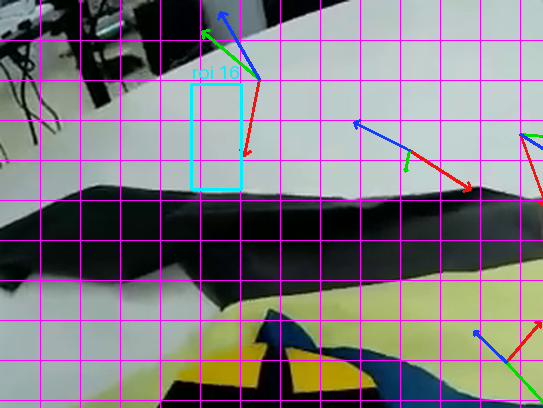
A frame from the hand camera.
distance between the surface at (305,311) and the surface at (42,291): 6.5 inches
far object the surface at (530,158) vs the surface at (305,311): The surface at (530,158)
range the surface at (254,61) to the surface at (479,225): 12.3 inches
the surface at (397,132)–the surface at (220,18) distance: 81.4 inches
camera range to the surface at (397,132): 10.0 inches
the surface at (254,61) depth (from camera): 15.6 inches
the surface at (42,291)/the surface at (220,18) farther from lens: The surface at (220,18)
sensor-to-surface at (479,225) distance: 6.7 inches
